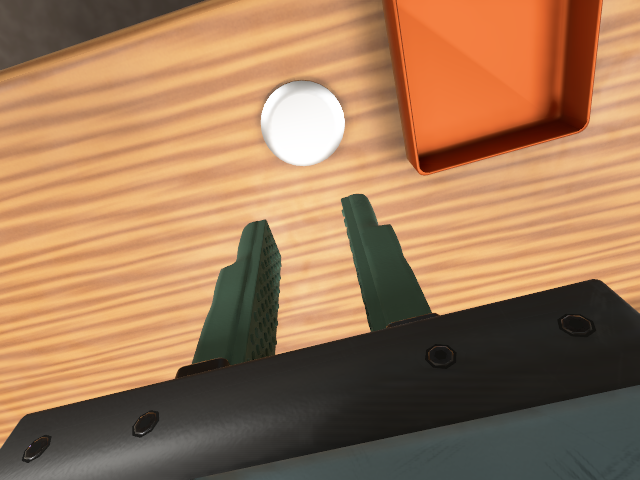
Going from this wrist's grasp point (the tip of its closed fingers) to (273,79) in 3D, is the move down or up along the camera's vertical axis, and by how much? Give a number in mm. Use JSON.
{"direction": "up", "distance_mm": 115}

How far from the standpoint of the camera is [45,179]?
30.3 centimetres

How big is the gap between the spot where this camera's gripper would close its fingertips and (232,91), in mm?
176

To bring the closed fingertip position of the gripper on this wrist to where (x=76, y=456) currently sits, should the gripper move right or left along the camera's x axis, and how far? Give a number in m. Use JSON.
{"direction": "left", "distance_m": 0.036}

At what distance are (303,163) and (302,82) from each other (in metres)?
0.06

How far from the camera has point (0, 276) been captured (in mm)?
350

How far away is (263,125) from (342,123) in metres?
0.06

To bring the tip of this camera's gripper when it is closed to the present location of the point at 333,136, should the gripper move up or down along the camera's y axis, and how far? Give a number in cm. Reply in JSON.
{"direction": "up", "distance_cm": 7.8}

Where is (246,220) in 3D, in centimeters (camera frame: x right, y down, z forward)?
(-6.7, -1.8, 33.4)

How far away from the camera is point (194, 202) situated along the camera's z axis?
0.32 metres

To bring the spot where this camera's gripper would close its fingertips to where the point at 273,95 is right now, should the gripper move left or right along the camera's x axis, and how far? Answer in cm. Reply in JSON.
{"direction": "left", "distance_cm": 3.1}

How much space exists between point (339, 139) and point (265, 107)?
6.3 cm

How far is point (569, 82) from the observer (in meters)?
0.28

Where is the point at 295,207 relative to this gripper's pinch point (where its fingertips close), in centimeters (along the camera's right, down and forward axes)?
(-1.8, -2.5, 17.7)

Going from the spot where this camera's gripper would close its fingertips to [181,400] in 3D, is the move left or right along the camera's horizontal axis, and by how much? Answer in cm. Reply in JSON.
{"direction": "left", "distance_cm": 2.0}

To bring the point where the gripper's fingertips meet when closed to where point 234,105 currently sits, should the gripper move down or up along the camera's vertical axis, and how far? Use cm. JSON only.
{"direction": "up", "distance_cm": 9.9}

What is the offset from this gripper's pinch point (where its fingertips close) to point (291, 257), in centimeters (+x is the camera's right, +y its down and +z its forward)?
(-2.4, 2.2, 20.5)

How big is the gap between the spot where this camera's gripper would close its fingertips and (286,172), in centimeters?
17.0

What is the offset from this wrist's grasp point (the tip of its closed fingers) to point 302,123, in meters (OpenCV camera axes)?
(-0.009, -0.086, 0.133)

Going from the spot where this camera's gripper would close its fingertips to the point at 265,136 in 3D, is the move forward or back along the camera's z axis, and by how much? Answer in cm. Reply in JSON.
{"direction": "forward", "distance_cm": 13.8}
